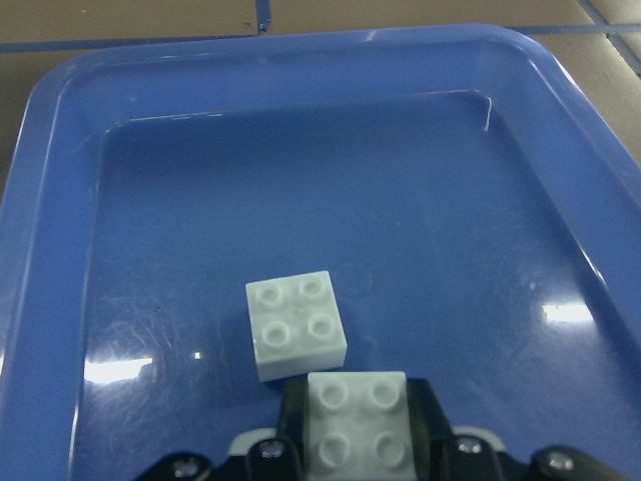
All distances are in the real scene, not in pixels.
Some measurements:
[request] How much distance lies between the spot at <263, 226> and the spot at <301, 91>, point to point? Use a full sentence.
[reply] The distance from the spot at <263, 226> to the spot at <301, 91> is 4 in.
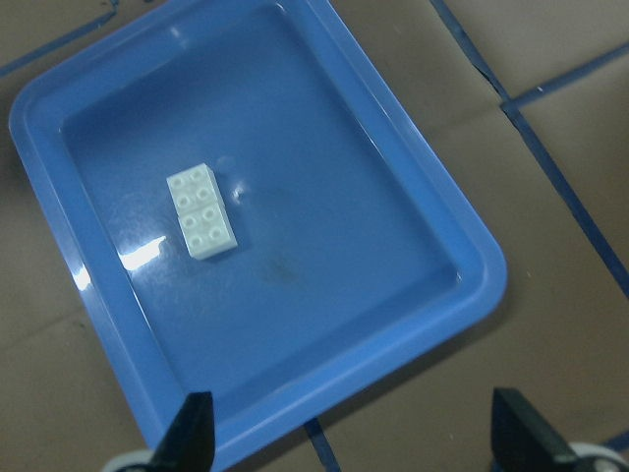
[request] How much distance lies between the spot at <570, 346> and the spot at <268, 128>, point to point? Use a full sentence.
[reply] The distance from the spot at <570, 346> to the spot at <268, 128> is 11 in.
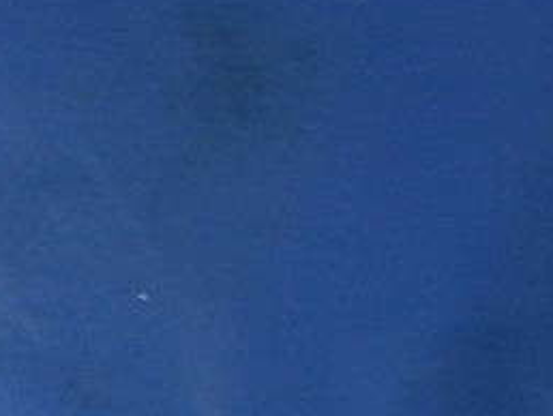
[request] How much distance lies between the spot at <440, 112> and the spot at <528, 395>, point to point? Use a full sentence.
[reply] The distance from the spot at <440, 112> to the spot at <528, 395> is 2 in.
